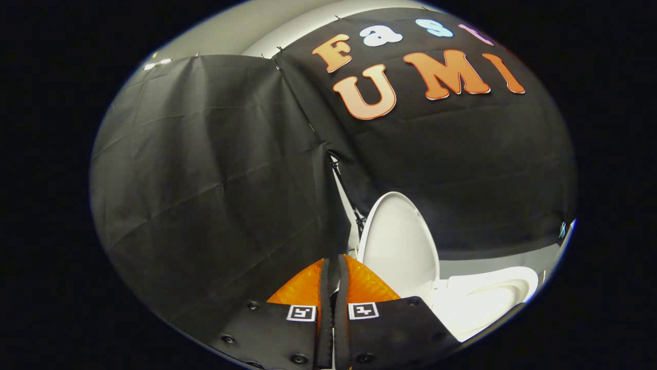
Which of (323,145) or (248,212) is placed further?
(323,145)

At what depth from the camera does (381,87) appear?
2.371 feet

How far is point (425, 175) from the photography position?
81.0 cm

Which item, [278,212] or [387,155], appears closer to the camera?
[278,212]

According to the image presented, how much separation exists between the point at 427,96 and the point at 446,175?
47.5 cm

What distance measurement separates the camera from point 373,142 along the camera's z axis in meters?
0.924

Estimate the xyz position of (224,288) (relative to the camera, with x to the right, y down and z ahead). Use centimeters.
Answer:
(-40.6, 44.2, 43.1)

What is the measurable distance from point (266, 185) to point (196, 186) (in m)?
0.330

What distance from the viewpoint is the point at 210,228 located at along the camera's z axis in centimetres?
48.9

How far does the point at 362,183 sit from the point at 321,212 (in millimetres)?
386

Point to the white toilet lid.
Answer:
(398, 241)

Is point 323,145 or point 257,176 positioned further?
point 323,145

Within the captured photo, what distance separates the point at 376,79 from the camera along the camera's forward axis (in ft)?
2.328

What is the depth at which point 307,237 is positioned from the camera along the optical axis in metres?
0.862

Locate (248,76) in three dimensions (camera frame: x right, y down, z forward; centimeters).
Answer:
(-50.1, -78.2, 74.8)

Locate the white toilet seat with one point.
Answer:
[489, 298]

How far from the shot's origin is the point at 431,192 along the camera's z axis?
825 millimetres

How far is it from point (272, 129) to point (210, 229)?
642 millimetres

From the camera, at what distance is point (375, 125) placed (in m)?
0.858
